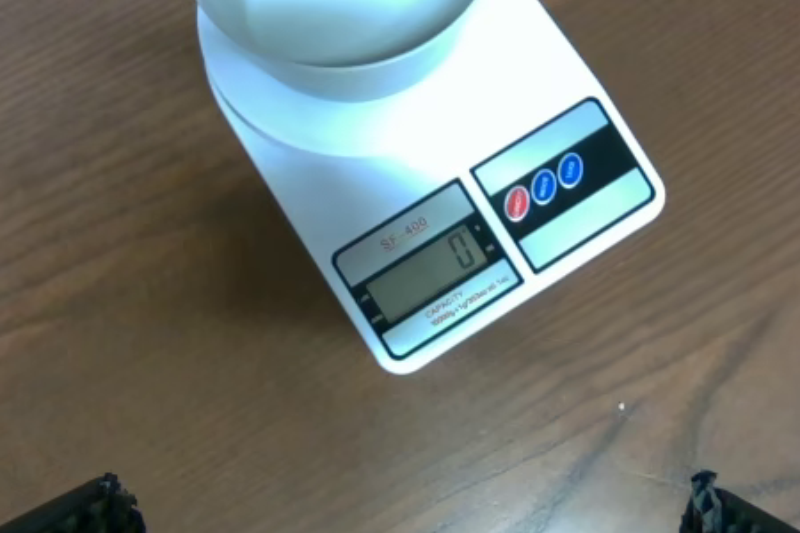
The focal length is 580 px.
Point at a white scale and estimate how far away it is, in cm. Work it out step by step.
Pixel: (457, 185)
Endpoints: (282, 207), (560, 34)
Span in pixels = sqrt((560 - 282)^2 + (207 - 34)^2) = 327 px
Physical span: about 15.0 cm
Distance from the camera = focal length * physical span / span in pixels = 580 * 15.0 / 327 = 26.6 cm
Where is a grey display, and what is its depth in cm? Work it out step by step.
Pixel: (441, 263)
Endpoints: (377, 303), (475, 243)
Span in pixels = sqrt((475 - 377)^2 + (303 - 243)^2) = 115 px
Physical span: about 5.1 cm
Distance from the camera = focal length * physical span / span in pixels = 580 * 5.1 / 115 = 25.7 cm
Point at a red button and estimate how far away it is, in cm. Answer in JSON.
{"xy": [518, 203], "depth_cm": 25.7}
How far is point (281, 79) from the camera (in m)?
0.23
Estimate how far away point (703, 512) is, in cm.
9.3
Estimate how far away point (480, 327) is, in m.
0.26
